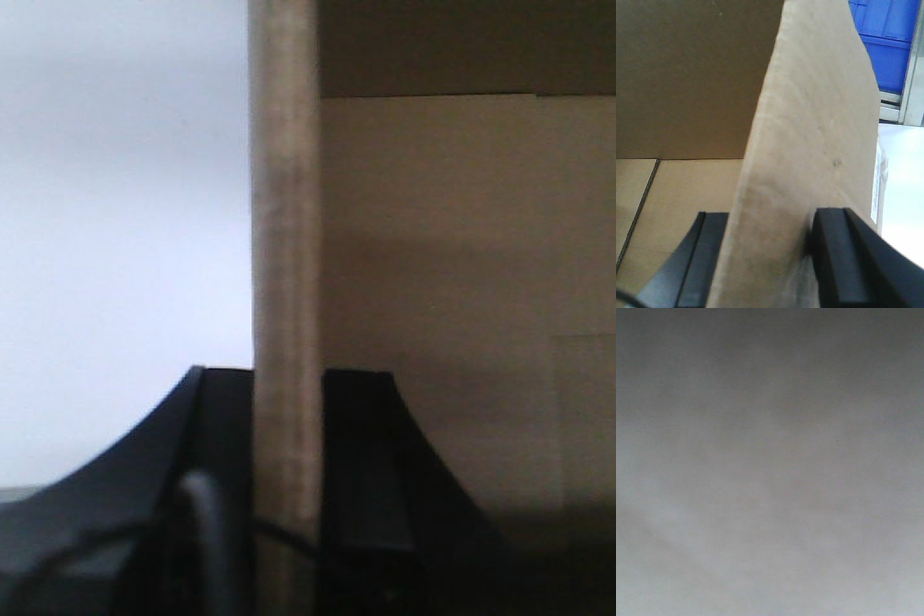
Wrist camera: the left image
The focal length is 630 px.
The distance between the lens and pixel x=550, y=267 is 31.7 cm.
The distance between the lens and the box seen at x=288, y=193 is 7.9 cm.
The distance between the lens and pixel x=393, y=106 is 32.4 cm.
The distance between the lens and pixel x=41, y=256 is 42.9 cm.
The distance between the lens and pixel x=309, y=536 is 7.9 cm.
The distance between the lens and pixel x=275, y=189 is 7.9 cm.
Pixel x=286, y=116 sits 7.9 cm from the camera.
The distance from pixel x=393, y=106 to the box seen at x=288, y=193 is 26.5 cm.
